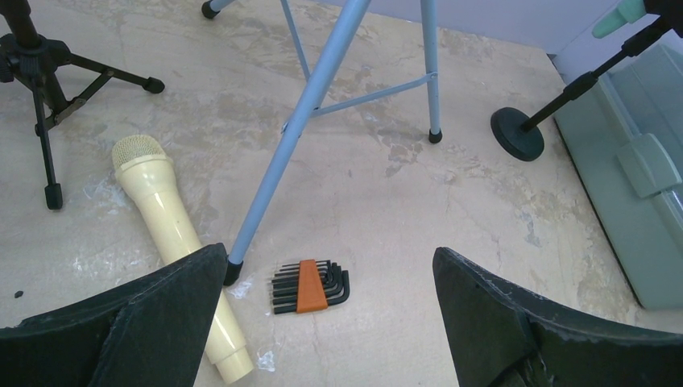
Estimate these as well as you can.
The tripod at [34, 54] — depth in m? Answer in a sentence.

From where the picture was taken, the tripod at [34, 54] is about 0.259 metres away.

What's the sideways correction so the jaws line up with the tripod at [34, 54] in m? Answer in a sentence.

The lateral shift required before the jaws line up with the tripod at [34, 54] is 0.228 metres to the left.

